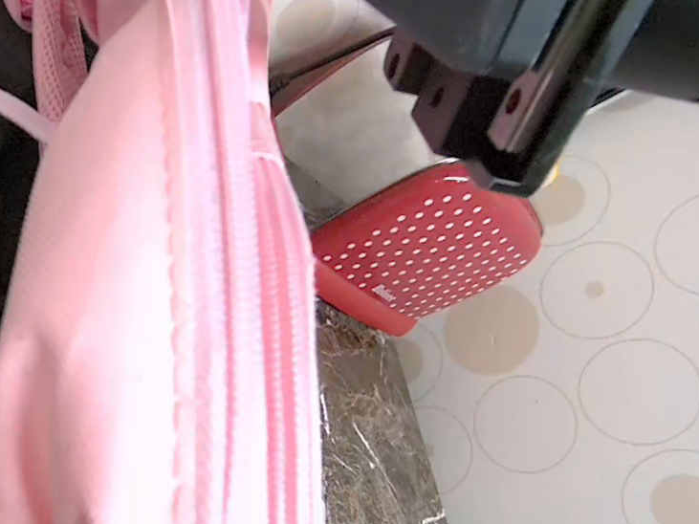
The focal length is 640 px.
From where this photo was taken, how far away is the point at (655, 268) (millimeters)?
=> 830
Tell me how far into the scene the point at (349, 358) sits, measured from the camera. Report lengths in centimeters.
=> 70.0
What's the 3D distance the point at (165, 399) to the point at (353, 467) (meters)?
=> 0.553
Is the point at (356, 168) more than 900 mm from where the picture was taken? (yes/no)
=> No
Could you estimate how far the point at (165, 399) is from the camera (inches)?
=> 2.9
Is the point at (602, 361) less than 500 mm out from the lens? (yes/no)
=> No
